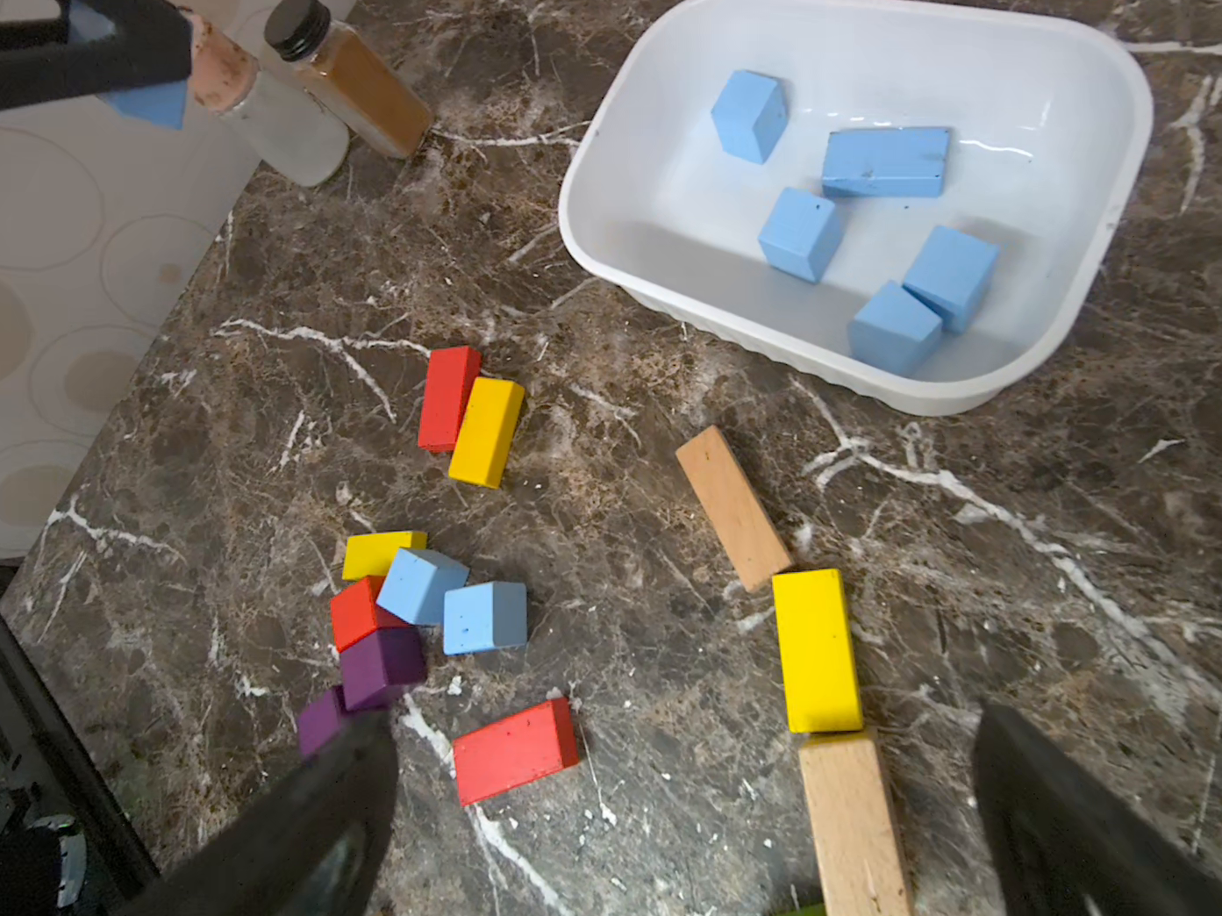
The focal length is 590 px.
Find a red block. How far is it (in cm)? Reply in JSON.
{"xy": [524, 747], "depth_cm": 28.6}
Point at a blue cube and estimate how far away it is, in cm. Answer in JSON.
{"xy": [752, 115], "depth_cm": 32.5}
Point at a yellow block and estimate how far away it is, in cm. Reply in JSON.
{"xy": [822, 692], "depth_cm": 24.8}
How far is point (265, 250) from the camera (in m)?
0.500
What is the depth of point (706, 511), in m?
0.289
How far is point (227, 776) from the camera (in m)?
0.361
